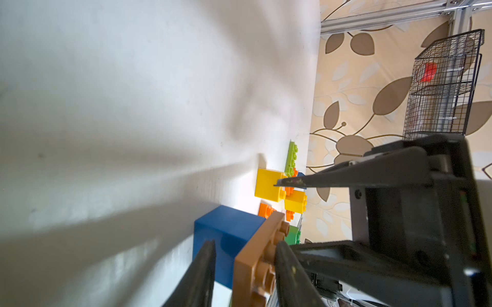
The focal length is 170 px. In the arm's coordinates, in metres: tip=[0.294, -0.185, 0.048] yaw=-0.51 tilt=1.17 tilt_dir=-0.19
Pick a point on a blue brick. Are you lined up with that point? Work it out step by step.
Blue brick: at (228, 225)
Spot straight below the gripper: (232, 245)
Gap right in the picture ≈ 0.009 m (measured parallel to the ground, though from here the point appears left of the landing spot)
Gap up in the picture ≈ 0.004 m
Picture right, in the arm's axes = (cos(yaw), sin(yaw)) = (cos(-0.51), sin(-0.51)) = (0.873, -0.488)
Picture up, in the arm's axes = (-sin(yaw), cos(yaw)) = (0.488, 0.873)
Move = gap right × picture right + gap up × picture up = 0.009 × (0.873, -0.488) + 0.004 × (0.488, 0.873) = (0.010, -0.001) m
New position = tip + move = (0.294, -0.185) + (0.010, -0.001) = (0.304, -0.186) m
Length of the move = √(0.010² + (-0.001)²) = 0.010 m
Lined up (within 0.02 m)? 0.010 < 0.02, so yes
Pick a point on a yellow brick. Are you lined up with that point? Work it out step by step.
Yellow brick: at (269, 192)
Spot straight below the gripper: (232, 245)
Gap right in the picture ≈ 0.103 m
Gap up in the picture ≈ -0.010 m (measured parallel to the ground, though from here the point appears above the landing spot)
Picture right, in the arm's axes = (cos(yaw), sin(yaw)) = (cos(-0.51), sin(-0.51)) = (0.873, -0.488)
Picture up, in the arm's axes = (-sin(yaw), cos(yaw)) = (0.488, 0.873)
Move = gap right × picture right + gap up × picture up = 0.103 × (0.873, -0.488) + (-0.010) × (0.488, 0.873) = (0.085, -0.059) m
New position = tip + move = (0.294, -0.185) + (0.085, -0.059) = (0.379, -0.244) m
Length of the move = √(0.085² + (-0.059)²) = 0.103 m
Lined up (within 0.02 m)? 0.103 ≥ 0.02, so no
